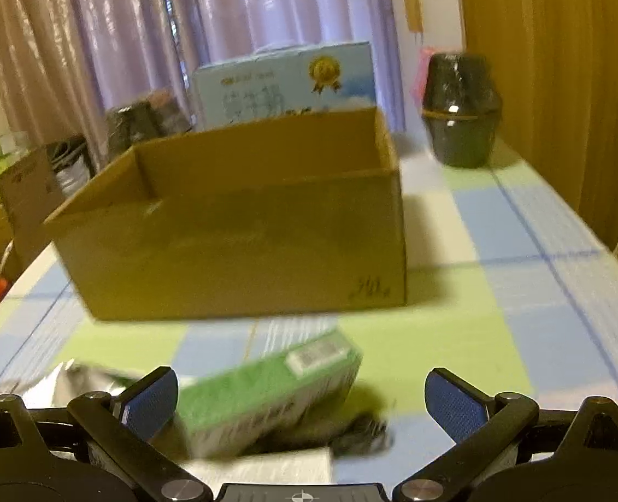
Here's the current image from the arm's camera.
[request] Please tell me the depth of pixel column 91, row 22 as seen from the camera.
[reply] 1.325 m
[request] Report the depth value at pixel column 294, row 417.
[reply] 0.234 m
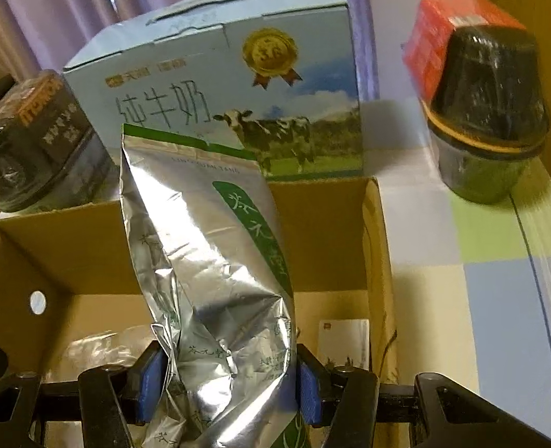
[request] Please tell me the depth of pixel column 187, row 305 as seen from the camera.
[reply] 0.104 m
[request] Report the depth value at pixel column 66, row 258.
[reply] 0.326 m
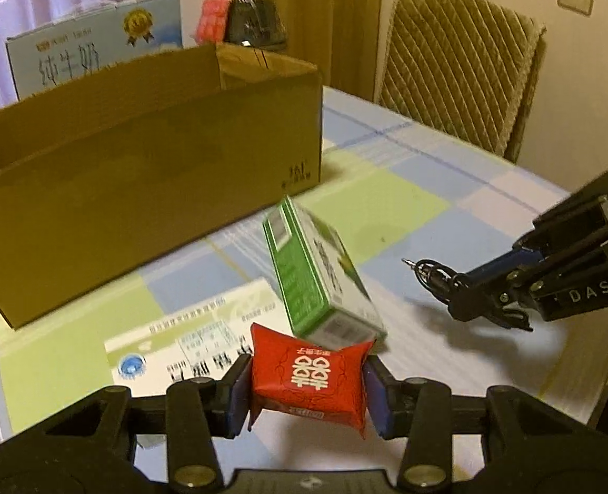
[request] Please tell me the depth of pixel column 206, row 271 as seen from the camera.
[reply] 0.316 m
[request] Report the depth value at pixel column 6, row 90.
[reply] 1.043 m
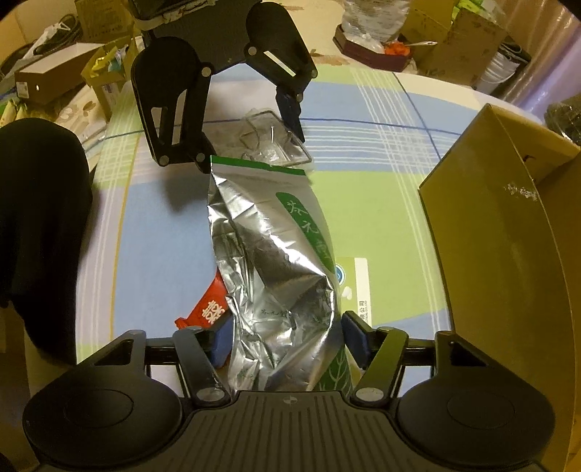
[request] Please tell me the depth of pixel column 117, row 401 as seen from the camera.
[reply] 0.046 m
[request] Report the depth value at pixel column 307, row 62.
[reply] 0.192 m
